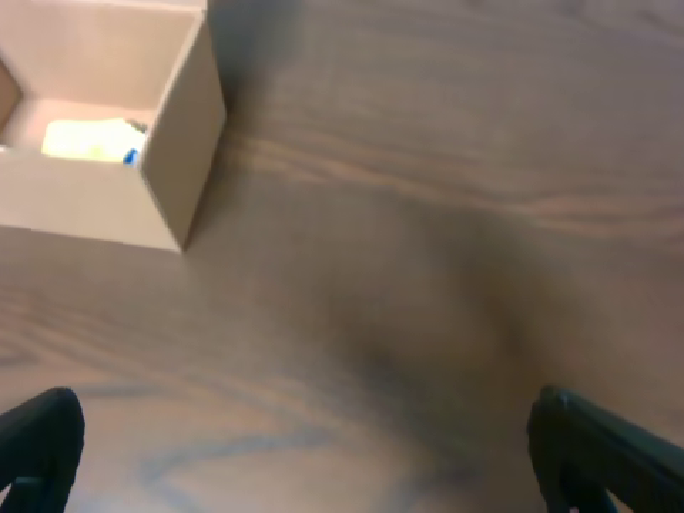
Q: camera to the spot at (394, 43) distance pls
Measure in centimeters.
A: It's about 44.1 centimeters away.
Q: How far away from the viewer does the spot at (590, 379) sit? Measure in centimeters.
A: It's roughly 30.2 centimeters from the lens.
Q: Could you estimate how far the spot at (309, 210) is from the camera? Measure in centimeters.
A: Close to 34.6 centimeters.
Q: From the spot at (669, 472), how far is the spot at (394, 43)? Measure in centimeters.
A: Somewhere around 44.0 centimeters.
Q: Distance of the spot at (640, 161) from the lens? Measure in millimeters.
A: Estimated at 389 millimeters.
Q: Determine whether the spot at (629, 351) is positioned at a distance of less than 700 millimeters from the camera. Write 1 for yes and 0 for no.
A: 1
